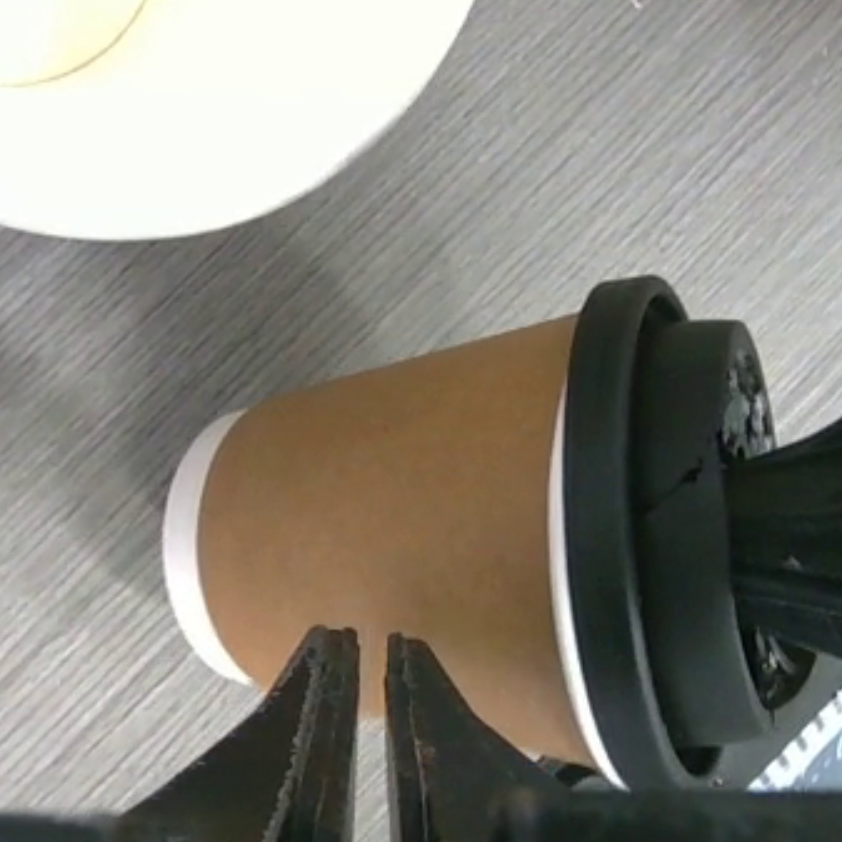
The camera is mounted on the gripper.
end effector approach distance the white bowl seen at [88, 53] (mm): 91
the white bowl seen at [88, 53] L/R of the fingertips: left
